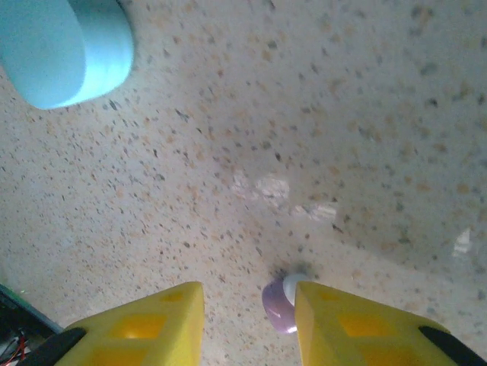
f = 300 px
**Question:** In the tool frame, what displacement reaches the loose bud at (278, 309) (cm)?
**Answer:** It's 1.2 centimetres to the right, 2.1 centimetres down and 1.4 centimetres forward in the gripper's frame.

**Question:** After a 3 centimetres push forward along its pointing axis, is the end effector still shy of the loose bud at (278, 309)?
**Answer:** No

